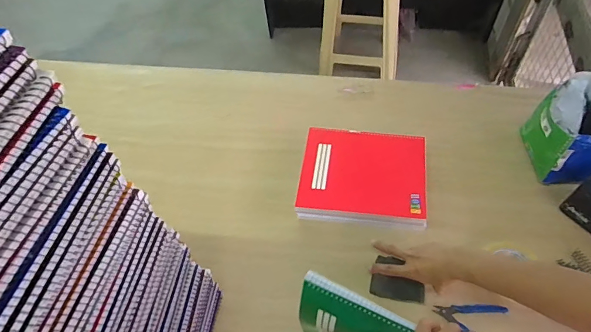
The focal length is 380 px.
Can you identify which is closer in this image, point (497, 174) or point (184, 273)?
point (184, 273)

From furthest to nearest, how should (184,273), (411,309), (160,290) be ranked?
(411,309)
(184,273)
(160,290)

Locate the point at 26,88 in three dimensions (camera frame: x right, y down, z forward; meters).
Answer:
(-0.182, -0.052, 0.284)

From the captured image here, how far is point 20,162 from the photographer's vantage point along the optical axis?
0.276 meters

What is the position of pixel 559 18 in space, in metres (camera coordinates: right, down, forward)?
(1.206, -0.675, 1.670)

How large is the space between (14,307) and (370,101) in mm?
837

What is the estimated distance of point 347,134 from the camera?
0.843 metres

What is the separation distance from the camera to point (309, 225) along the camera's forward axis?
0.743 m

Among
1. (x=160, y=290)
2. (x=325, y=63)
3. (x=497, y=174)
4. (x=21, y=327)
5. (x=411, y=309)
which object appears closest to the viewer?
(x=21, y=327)

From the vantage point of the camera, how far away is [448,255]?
55.5cm

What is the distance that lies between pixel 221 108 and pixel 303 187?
327 mm

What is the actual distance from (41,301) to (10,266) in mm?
38

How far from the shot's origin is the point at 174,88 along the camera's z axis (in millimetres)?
993

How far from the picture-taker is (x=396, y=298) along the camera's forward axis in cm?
65.4

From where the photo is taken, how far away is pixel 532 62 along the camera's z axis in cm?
204.6

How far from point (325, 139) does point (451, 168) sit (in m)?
0.301

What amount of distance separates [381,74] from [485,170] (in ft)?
5.291

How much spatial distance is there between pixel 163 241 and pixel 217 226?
0.973 feet

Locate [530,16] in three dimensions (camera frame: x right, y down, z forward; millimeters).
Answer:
(1285, -814, 2006)

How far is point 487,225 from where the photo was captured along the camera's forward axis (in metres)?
0.751

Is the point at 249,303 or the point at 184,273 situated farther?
the point at 249,303

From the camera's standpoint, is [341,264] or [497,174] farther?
[497,174]

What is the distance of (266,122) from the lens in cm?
94.9
